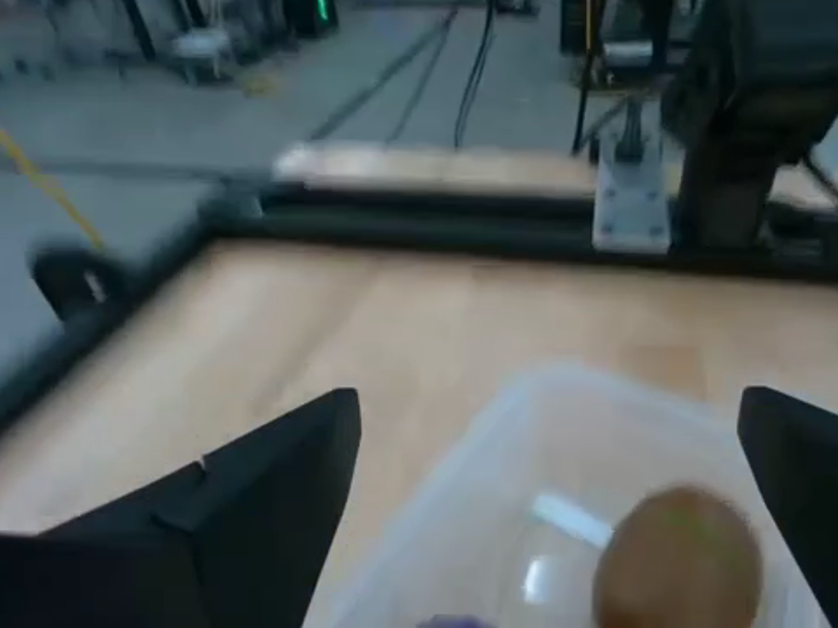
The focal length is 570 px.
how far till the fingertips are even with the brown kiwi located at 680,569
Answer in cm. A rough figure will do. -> 4 cm
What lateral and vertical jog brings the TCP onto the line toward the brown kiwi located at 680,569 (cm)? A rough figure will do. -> Right 5 cm; down 8 cm
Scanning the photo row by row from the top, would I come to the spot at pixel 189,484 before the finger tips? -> No
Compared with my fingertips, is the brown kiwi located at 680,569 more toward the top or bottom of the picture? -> Bottom
